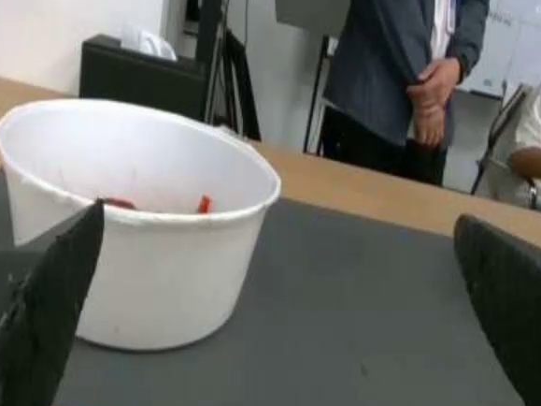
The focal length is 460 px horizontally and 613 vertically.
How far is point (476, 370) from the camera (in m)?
0.42
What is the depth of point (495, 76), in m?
2.96
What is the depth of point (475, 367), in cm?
42.5
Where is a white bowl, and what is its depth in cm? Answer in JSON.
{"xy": [173, 267], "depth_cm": 30.6}
